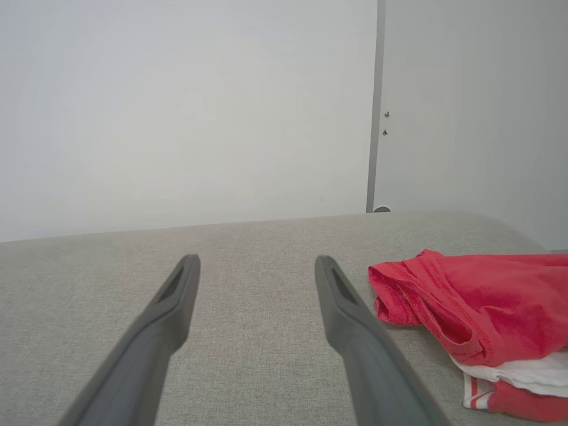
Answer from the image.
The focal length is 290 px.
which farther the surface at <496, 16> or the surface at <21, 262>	the surface at <496, 16>
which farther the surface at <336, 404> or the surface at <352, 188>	the surface at <352, 188>
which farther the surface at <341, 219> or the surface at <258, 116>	the surface at <258, 116>
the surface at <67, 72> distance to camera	53.8 cm
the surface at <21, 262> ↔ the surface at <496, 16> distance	92.5 cm
